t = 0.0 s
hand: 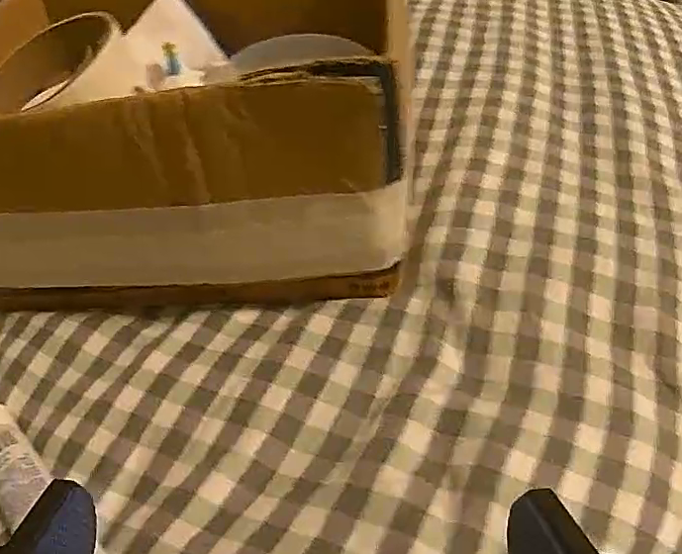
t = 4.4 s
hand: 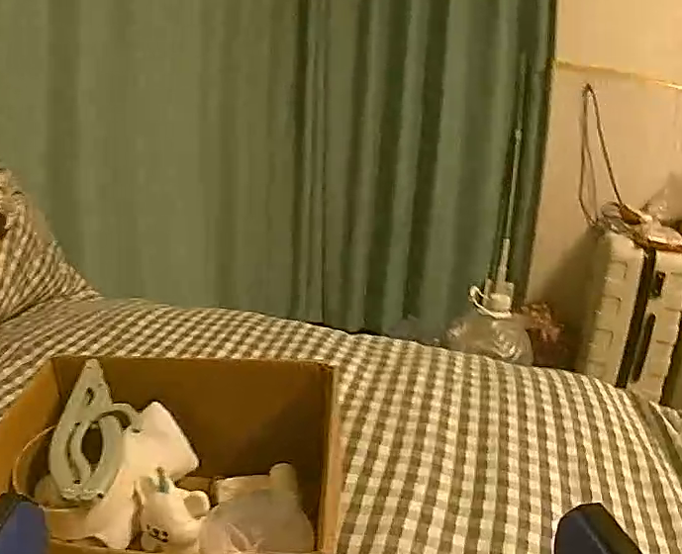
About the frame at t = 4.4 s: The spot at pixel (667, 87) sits 186.8 cm from the camera.
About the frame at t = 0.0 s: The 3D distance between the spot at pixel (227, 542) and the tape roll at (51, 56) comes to 29.4 cm.
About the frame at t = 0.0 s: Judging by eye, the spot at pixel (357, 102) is 18.5 cm from the camera.
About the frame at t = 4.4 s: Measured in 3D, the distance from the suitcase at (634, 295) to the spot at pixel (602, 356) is 21.6 cm.
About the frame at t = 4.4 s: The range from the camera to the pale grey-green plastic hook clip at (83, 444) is 36.8 cm.
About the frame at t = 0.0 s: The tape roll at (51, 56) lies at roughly 32.0 cm from the camera.
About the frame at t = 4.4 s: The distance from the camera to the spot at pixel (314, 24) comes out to 219.1 cm.
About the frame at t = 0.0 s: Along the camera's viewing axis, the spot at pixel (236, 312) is 25.8 cm out.
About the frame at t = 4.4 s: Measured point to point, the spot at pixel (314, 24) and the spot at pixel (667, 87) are 131.7 cm apart.
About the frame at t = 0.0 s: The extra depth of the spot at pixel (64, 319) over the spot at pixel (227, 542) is 8.7 cm.
